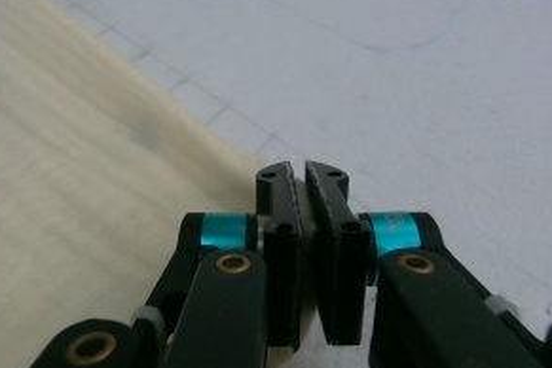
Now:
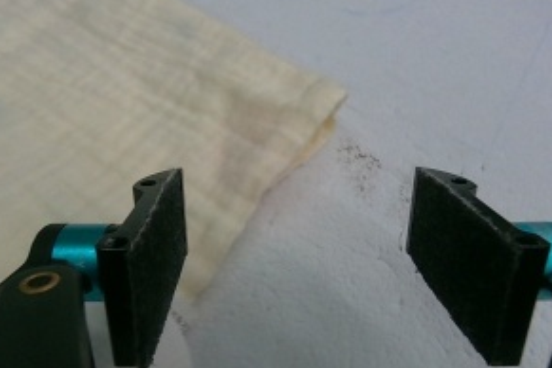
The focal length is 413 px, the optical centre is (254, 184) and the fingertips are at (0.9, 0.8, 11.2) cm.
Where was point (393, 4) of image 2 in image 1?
[424, 35]
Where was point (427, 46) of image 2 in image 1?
[468, 101]
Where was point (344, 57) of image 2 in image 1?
[358, 121]
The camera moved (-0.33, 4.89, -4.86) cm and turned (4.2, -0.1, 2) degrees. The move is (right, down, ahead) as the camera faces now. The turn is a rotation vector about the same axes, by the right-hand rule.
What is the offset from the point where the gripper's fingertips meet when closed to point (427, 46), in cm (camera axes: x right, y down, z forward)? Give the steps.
In image 1: (468, 101)
Lens distortion: small
With the camera's turn undone = (468, 101) rotated by (-4.2, 0.1, -2) degrees = (464, 125)
Shift in y = 125 - 46 = 79 px
Pixels from centre = 125 - 184 = -59 px
Depth = (focal length * move down - pixels from centre * move ahead) / shift = (413 * 4.89 - (-59) * (-4.86)) / 79 = (2019.57 - 286.74) / 79 = 1732.83 / 79 = 21.9 cm
Right of the camera ~ 9.3 cm
Down from the camera ~ -7.4 cm
Offset = (right, down, depth) - fingertips = (9.3, -7.4, 21.9) - (0.9, 0.8, 11.2) = (8.4, -8.2, 10.7) cm
Would the fingertips close on that exact spot? no
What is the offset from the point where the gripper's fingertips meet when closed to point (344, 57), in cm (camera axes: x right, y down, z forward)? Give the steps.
In image 1: (358, 121)
Lens distortion: small
With the camera's turn undone = (358, 121) rotated by (-4.2, 0.1, -2) degrees = (356, 148)
Shift in y = 148 - 57 = 91 px
Pixels from centre = 148 - 184 = -36 px
Depth = (focal length * move down - pixels from centre * move ahead) / shift = (413 * 4.89 - (-36) * (-4.86)) / 91 = (2019.57 - 174.96) / 91 = 1844.61 / 91 = 20.3 cm
Right of the camera = (x - centre x) * depth / focal length = (344 - 254) * 20.3 / 413 = 4.4 cm
Down from the camera = (y - centre y) * depth / focal length = (57 - 184) * 20.3 / 413 = -6.2 cm
Offset = (right, down, depth) - fingertips = (4.4, -6.2, 20.3) - (0.9, 0.8, 11.2) = (3.5, -7.0, 9.1) cm
Would the fingertips close on that exact spot? no
